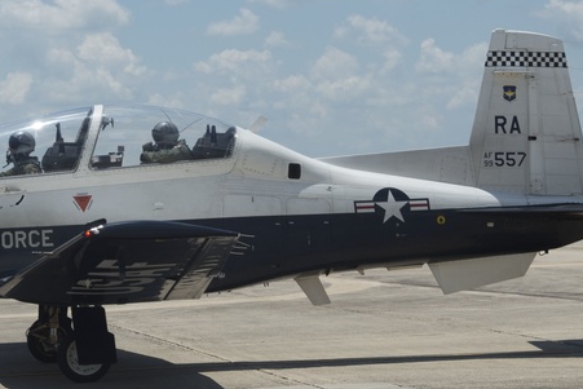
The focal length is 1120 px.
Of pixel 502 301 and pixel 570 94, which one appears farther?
pixel 502 301

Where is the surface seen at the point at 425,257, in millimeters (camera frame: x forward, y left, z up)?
(12290, -1426, -680)

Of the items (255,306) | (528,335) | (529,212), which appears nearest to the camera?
(529,212)

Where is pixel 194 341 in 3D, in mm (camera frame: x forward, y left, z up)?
(14551, 1259, -1918)

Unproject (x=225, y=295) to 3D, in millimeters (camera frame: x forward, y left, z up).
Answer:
(22999, 1352, -2068)

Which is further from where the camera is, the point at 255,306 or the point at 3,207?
the point at 255,306

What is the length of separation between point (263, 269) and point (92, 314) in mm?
1876

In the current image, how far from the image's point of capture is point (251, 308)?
19709 millimetres

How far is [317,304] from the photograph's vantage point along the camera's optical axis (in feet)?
39.3

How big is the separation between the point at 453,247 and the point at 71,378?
4395 millimetres

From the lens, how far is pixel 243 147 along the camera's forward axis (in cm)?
1139

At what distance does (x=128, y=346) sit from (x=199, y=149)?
3.71 metres

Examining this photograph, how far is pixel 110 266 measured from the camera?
370 inches

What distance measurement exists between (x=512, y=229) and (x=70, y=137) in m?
4.99

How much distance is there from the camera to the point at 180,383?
1065 centimetres

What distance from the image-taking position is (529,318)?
17.2 m

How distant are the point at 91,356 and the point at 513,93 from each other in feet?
19.2

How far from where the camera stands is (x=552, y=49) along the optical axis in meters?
13.5

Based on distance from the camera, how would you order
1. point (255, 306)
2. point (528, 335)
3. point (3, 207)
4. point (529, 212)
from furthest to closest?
point (255, 306)
point (528, 335)
point (529, 212)
point (3, 207)

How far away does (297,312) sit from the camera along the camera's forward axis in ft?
61.7

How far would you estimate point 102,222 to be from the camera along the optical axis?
10.7m

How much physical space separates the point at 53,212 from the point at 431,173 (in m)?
4.28

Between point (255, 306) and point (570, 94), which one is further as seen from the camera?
point (255, 306)
